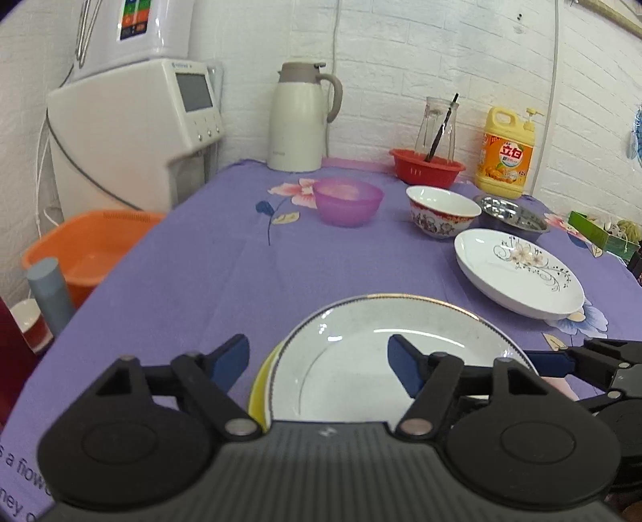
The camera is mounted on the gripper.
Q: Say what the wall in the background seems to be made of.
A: White-painted brick
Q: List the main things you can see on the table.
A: Plates, bowls, basins, a jug, a glass and a yellow bottle
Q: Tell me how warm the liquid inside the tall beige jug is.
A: I can't tell the temperature of anything inside the jug from a photo.
Q: What's the camera depth reading for the steel bowl located at (512,215)? Report lengths in millimeters. Answer in JSON.
A: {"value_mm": 455}
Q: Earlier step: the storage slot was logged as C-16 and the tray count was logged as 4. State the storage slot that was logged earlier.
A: C-16
